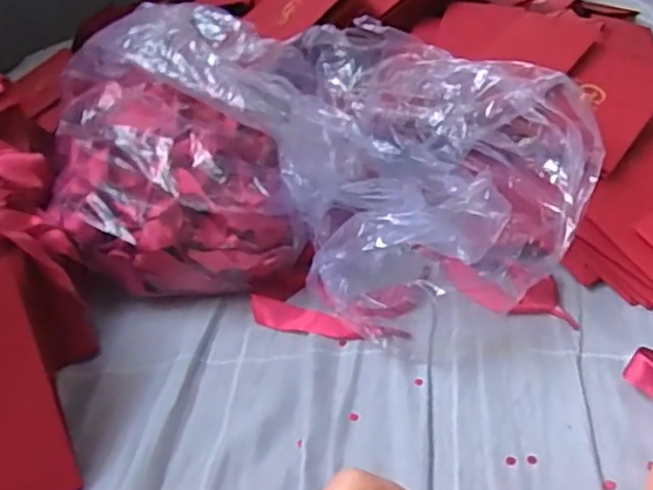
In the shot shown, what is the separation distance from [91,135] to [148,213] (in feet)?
0.313

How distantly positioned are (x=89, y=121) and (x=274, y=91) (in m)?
0.168

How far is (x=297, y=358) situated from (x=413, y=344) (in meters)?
0.078

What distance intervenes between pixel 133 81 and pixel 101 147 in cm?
6.4

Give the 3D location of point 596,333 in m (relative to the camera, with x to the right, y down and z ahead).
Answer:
(0.177, 0.058, 0.433)

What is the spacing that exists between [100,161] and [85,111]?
76 millimetres

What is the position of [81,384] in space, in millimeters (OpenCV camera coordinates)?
(-163, 93, 464)

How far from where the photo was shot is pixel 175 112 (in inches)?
20.95

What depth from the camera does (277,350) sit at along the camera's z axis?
1.523ft

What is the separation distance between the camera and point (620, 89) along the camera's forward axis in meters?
0.529

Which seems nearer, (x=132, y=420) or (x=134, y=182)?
(x=132, y=420)

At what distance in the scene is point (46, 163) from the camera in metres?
0.562

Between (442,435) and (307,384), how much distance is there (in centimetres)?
9.2

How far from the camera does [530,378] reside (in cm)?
41.2

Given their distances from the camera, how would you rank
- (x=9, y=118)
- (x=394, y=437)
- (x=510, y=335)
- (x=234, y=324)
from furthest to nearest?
(x=9, y=118), (x=234, y=324), (x=510, y=335), (x=394, y=437)

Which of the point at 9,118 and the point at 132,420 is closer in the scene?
the point at 132,420

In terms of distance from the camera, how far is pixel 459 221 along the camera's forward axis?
0.404 m

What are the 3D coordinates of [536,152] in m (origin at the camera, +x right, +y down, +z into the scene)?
(0.147, -0.065, 0.462)

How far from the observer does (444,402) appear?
1.336 ft

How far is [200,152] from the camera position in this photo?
1.566 ft

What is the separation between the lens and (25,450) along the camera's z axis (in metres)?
0.391

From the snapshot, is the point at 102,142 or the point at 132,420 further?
the point at 102,142

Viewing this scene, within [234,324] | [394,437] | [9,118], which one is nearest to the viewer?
[394,437]
